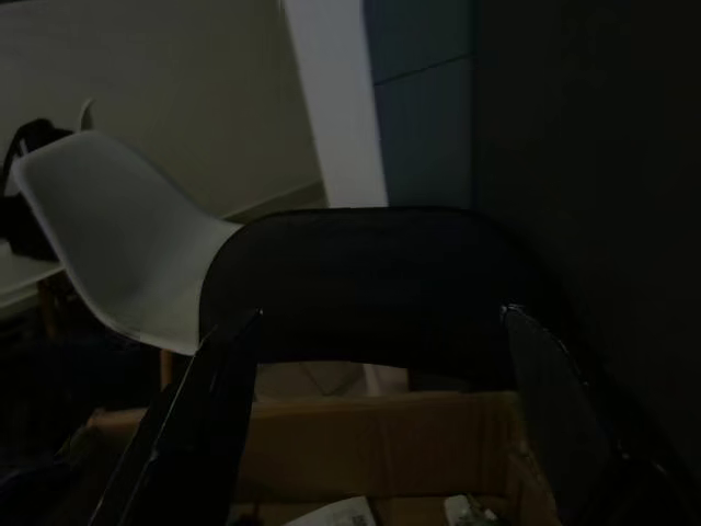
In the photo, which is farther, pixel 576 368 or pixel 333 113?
pixel 333 113

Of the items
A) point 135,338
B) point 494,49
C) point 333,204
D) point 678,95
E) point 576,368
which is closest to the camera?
point 576,368

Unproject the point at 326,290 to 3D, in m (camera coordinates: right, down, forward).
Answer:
(-0.025, 0.040, 0.496)

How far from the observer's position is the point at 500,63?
0.44 meters

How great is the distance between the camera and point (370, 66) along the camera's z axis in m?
0.41

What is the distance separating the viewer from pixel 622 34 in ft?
1.07

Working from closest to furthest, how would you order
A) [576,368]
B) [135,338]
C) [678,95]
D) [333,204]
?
[576,368] → [678,95] → [333,204] → [135,338]

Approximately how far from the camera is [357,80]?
0.43 meters

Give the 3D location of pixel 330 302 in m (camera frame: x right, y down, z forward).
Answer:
(-0.021, 0.053, 0.497)

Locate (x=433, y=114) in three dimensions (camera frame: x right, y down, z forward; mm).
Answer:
(88, -147, 473)

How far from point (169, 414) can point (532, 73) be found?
43.2cm

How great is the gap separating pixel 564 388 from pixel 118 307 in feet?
3.38

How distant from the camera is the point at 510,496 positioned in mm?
475

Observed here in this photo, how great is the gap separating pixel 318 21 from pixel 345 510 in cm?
53.5

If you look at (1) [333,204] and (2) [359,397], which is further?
(1) [333,204]

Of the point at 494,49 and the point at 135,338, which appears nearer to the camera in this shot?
the point at 494,49

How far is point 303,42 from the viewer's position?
19.48 inches

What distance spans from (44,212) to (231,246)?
605 millimetres

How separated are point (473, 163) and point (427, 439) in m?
0.31

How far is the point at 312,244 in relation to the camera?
0.50 m

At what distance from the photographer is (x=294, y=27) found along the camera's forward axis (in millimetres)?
505

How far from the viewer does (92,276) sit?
94.0 centimetres

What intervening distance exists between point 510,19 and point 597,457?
429mm
